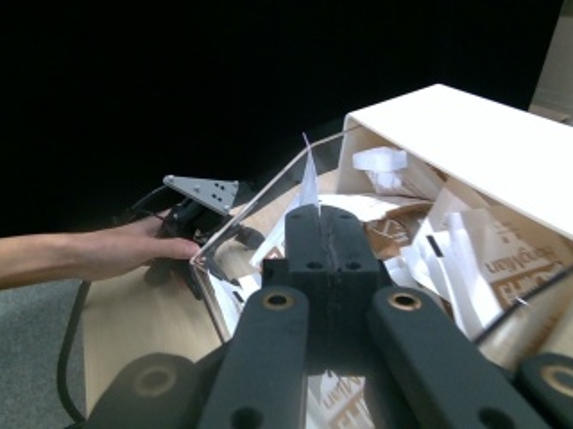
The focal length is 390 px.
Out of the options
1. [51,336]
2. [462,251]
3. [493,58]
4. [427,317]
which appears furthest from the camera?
[51,336]

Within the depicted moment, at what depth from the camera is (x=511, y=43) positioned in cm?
108.1

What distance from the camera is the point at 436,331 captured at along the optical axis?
6.2 cm

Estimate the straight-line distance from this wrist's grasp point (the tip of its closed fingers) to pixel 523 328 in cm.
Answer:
7.6

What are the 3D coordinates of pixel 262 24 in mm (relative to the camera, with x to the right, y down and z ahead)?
(-40, -314, 637)

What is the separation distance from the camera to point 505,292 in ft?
0.494

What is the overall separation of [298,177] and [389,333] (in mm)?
166

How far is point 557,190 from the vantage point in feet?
0.454

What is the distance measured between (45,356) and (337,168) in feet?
4.808

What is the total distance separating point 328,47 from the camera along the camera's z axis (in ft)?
2.415

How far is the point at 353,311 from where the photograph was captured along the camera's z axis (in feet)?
0.266

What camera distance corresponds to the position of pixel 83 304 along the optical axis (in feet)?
1.588

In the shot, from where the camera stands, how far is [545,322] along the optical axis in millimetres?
131

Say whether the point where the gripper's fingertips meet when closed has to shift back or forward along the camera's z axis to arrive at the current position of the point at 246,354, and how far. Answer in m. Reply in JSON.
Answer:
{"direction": "back", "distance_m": 0.055}

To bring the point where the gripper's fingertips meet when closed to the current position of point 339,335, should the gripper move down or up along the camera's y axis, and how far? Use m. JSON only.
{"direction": "down", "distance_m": 0.019}

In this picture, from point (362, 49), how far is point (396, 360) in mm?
823

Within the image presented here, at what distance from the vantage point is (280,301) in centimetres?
7.3

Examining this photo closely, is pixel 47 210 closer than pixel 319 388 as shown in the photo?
No

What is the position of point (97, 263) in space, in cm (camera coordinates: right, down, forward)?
(-19.3, 5.0, 39.6)

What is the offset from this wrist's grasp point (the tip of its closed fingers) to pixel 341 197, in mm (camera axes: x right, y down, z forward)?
(22, -16, 102)

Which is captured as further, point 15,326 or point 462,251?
point 15,326

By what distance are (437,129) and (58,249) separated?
0.369 m

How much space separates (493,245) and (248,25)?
22.90 inches

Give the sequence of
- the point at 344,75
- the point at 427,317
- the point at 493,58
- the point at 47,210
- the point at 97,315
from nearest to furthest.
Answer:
the point at 427,317 < the point at 97,315 < the point at 47,210 < the point at 344,75 < the point at 493,58

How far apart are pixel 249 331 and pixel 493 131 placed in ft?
0.541

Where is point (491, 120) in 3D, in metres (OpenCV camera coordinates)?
(0.099, -0.046, 0.188)

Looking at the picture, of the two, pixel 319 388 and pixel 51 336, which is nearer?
pixel 319 388
